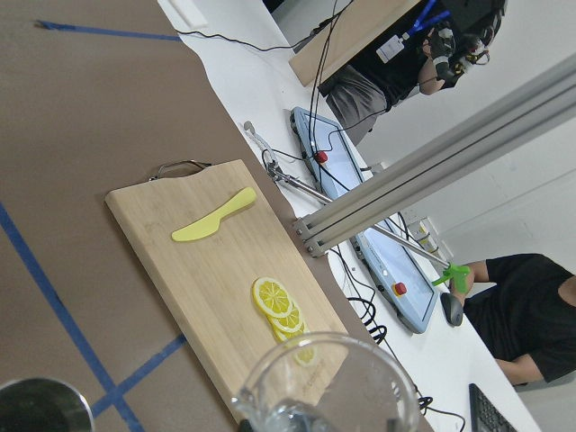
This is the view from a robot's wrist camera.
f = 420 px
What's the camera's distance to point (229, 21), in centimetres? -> 111
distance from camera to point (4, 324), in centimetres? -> 33
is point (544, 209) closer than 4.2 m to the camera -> Yes.
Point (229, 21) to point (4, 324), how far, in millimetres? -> 993
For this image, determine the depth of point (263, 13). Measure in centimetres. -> 131
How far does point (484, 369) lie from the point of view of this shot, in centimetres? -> 123
